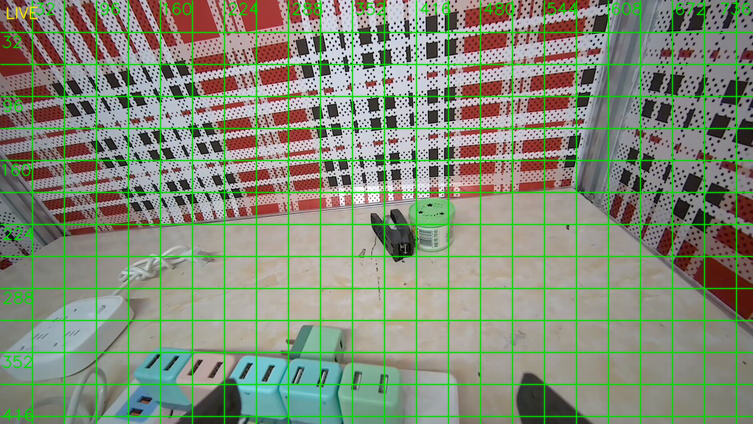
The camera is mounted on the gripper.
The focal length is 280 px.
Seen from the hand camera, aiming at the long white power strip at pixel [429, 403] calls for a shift down.
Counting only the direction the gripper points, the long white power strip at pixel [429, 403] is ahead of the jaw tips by 74 mm.
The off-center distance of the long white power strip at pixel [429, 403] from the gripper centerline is 42 mm right.
